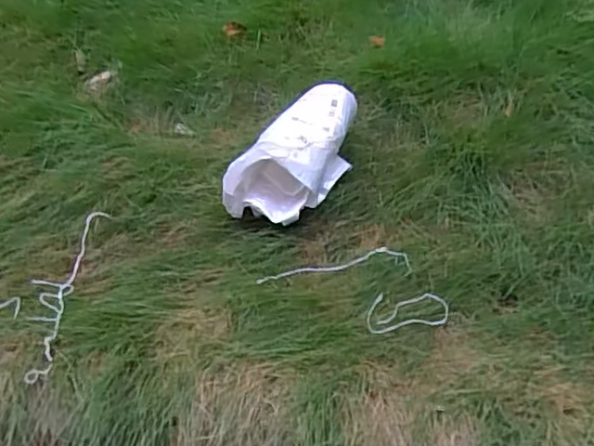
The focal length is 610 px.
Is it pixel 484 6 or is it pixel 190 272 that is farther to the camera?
pixel 484 6

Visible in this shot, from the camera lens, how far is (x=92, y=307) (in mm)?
826

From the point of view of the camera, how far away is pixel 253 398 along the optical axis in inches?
27.59

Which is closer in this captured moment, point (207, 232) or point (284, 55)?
point (207, 232)

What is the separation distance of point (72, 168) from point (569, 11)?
113.6 cm

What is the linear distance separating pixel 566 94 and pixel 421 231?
0.458m

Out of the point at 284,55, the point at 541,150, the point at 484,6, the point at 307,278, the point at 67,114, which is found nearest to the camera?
the point at 307,278

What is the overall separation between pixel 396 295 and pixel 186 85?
0.662 metres

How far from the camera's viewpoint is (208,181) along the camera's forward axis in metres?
1.042

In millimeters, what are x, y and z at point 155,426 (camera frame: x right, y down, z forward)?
(-156, 224, 673)

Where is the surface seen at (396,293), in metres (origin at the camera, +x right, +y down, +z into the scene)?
(0.144, 0.101, 0.877)

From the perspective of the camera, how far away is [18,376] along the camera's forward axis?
712 mm

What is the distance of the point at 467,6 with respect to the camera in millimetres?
1534

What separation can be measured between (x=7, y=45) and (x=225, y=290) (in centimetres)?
92.2

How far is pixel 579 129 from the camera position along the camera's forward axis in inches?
43.77

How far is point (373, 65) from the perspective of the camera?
1.271 meters

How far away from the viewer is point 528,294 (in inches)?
34.62

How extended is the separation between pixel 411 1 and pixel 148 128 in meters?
0.772

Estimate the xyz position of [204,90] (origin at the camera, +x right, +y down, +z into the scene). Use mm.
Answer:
(-191, -273, 1258)

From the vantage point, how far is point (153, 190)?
1.034m

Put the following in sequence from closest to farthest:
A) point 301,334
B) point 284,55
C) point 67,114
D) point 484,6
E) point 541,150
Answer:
point 301,334 < point 541,150 < point 67,114 < point 284,55 < point 484,6

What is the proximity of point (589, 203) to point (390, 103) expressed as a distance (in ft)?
1.324

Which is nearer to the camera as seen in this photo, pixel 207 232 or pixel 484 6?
pixel 207 232
